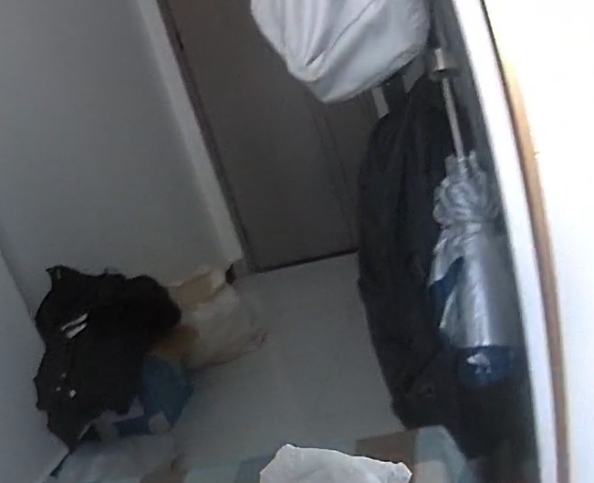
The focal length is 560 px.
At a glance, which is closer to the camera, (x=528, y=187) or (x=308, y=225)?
(x=528, y=187)

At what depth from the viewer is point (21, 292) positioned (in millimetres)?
1525

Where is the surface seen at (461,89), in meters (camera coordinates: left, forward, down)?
(-0.163, 0.552, -0.163)

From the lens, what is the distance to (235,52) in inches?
102.89

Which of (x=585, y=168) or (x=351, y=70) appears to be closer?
(x=585, y=168)

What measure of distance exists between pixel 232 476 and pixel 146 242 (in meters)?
1.786

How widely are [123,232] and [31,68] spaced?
28.90 inches

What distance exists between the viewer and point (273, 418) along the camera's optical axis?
57.48 inches

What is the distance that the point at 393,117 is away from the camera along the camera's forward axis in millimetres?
603

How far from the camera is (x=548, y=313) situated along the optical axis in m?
0.381

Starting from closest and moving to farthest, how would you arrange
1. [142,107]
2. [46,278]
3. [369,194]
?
[369,194], [46,278], [142,107]

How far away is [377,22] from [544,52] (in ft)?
0.677

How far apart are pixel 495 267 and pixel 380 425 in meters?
0.863

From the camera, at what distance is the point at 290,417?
143.5 cm

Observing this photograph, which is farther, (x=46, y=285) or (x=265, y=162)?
(x=265, y=162)

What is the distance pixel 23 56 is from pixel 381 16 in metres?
1.676

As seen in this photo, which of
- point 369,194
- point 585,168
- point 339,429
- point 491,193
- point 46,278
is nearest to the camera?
point 585,168

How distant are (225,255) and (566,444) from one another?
254.6cm

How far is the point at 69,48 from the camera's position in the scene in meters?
1.998

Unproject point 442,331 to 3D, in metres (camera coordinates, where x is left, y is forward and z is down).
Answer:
(-0.142, 0.529, 0.085)

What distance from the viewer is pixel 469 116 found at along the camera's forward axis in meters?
0.544

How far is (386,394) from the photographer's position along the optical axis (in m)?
1.403

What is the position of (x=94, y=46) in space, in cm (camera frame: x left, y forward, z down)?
(83.1, 215.8, -85.4)
